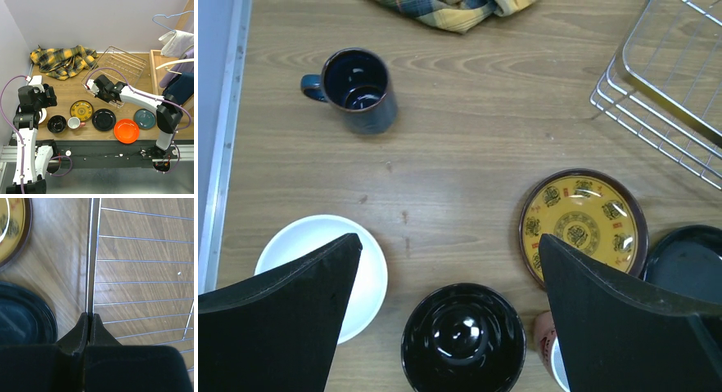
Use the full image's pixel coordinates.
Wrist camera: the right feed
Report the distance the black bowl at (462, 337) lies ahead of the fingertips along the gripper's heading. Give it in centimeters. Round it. Around 2 centimeters
